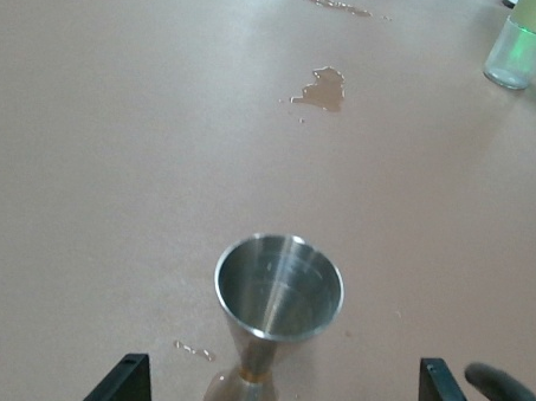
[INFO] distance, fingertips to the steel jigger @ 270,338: 1.9 centimeters
